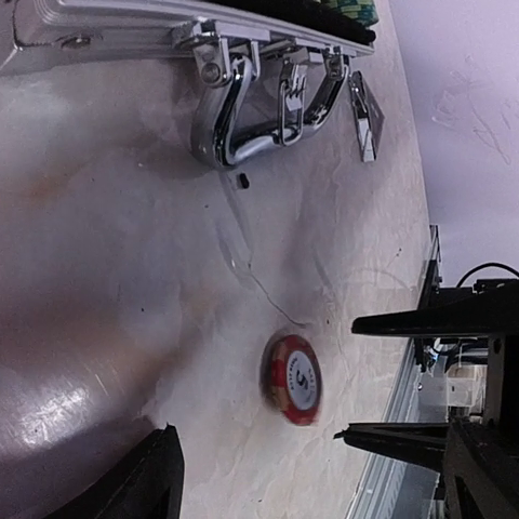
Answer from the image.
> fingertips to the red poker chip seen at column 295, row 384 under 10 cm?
yes
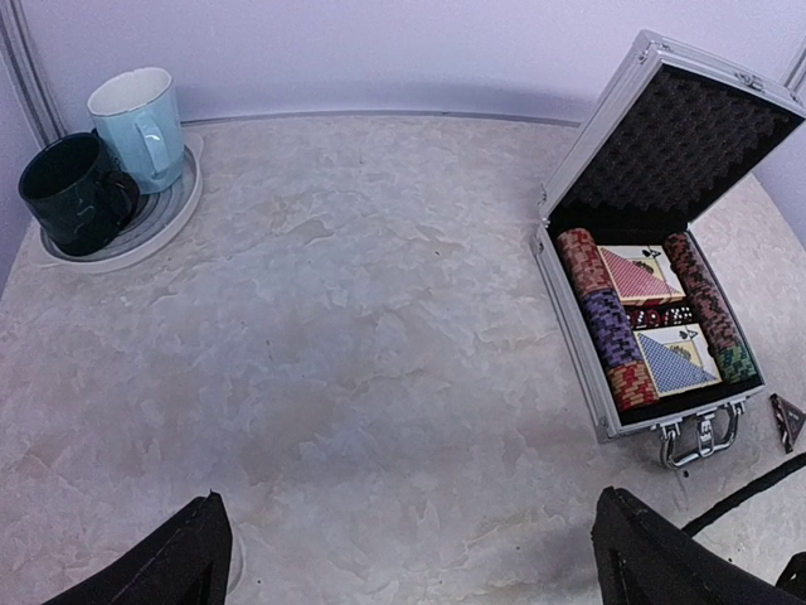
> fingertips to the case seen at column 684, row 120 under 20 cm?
no
